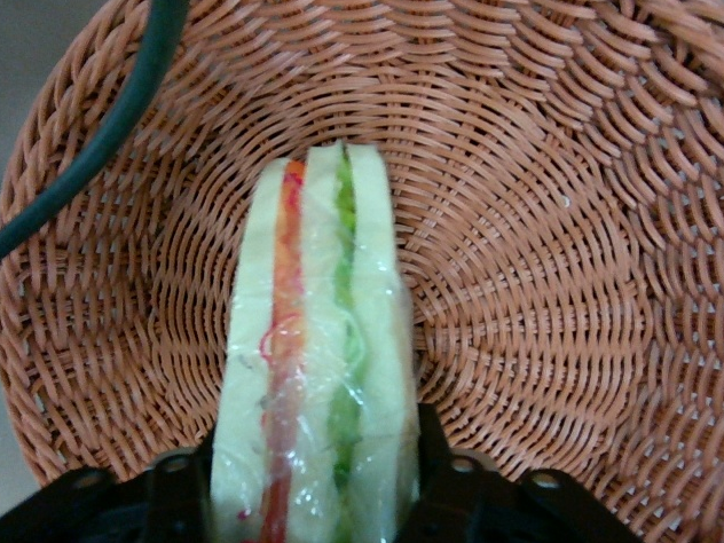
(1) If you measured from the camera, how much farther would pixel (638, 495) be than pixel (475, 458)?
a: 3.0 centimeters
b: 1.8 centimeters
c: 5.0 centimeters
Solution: c
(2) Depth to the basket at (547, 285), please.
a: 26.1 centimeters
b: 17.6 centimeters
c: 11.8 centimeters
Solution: b
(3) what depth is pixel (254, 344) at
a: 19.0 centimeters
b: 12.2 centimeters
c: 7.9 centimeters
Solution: b
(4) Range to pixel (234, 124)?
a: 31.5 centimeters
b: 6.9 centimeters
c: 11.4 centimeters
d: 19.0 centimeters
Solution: d
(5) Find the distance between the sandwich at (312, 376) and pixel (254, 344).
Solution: 1.8 centimeters
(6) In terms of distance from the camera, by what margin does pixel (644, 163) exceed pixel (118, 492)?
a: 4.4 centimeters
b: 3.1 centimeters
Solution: a
